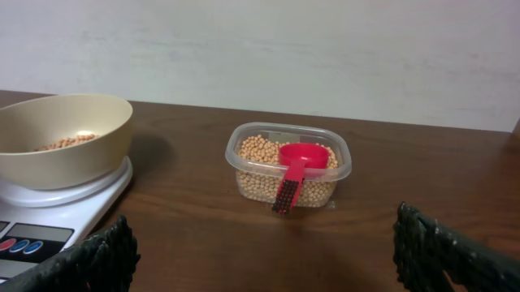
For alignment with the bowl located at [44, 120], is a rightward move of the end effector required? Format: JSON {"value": false}
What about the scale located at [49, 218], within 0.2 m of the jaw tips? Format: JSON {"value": false}
